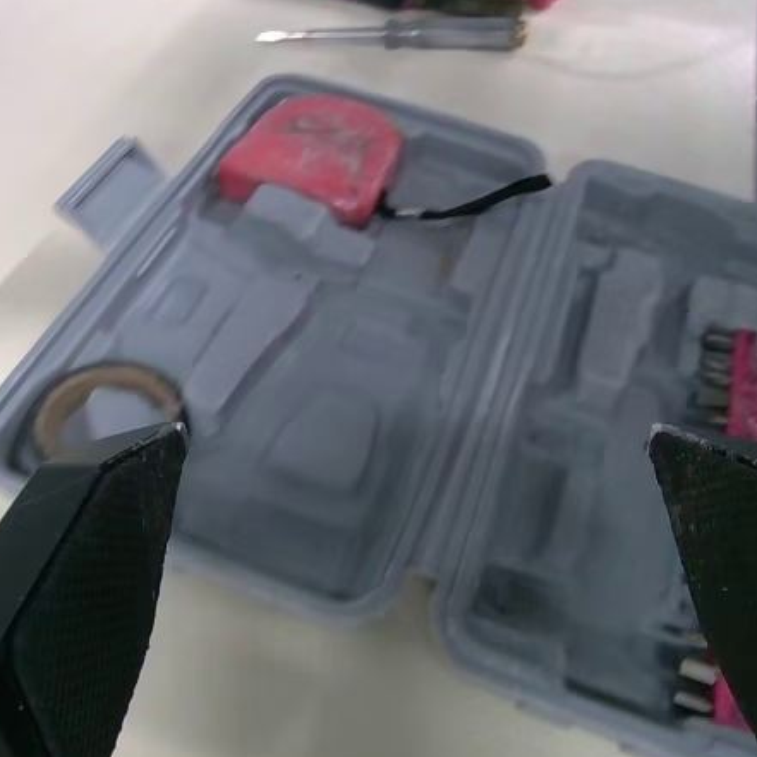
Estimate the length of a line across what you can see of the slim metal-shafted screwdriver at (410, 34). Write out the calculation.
Physical size ≈ 13.3 cm
Edges: (258, 34), (526, 34)
Size in the image = 526 − 258 = 268 px
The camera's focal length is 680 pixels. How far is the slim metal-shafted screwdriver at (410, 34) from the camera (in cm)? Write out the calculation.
Depth = focal length × physical size / size in the image = 680 × 13.3 / 268 = 33.7 cm
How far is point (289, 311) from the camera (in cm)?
21.7
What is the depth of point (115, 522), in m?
0.074
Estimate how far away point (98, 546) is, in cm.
7.0
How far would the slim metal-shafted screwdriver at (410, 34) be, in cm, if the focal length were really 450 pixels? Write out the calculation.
Depth = focal length × physical size / size in the image = 450 × 13.3 / 268 = 22.3 cm
